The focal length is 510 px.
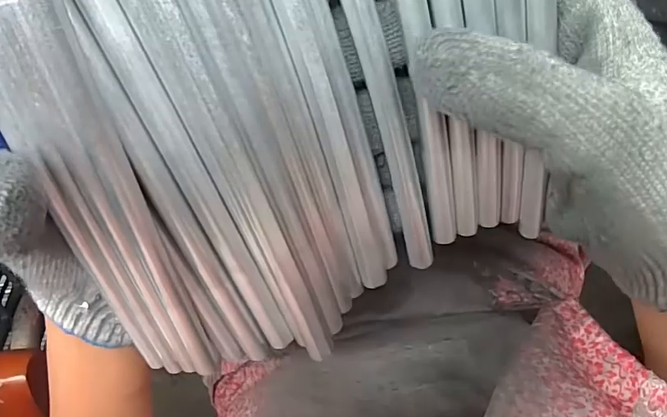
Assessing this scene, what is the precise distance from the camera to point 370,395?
9.11 inches

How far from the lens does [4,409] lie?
0.28 m

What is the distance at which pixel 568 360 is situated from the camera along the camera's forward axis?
18.7cm

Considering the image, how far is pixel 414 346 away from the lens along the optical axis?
246 mm
